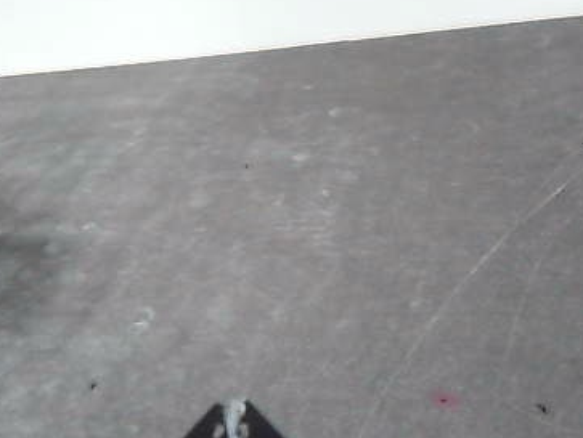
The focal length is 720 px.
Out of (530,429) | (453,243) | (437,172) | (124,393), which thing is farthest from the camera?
(437,172)

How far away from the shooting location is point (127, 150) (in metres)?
0.584

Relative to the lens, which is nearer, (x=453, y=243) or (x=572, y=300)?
(x=572, y=300)

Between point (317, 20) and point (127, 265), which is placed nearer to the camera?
point (127, 265)

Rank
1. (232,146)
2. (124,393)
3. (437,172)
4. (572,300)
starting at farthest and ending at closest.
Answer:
(232,146), (437,172), (572,300), (124,393)

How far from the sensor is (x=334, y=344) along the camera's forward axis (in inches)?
13.31

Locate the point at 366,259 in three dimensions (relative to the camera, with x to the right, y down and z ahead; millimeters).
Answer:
(41, 22, 400)

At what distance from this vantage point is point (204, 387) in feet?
1.055

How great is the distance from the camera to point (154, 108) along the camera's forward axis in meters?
0.662

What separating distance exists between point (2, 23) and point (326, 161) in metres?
0.480

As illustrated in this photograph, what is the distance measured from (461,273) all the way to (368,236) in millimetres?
64

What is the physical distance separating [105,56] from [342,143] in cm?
38.4

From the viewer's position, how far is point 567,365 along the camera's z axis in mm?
309

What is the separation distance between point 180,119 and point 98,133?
0.073 m

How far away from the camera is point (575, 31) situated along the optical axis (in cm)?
69.0

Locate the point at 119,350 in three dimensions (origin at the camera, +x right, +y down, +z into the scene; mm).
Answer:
(-86, 66, 353)

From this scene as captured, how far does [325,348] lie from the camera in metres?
0.335

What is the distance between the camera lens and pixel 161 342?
0.355m

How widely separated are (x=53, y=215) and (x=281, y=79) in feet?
0.911

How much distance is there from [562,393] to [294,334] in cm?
11.9

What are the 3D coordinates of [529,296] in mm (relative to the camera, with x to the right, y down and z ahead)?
(112, 37, 353)

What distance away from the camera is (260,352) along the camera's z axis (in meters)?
0.339

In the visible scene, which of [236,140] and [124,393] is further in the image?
[236,140]
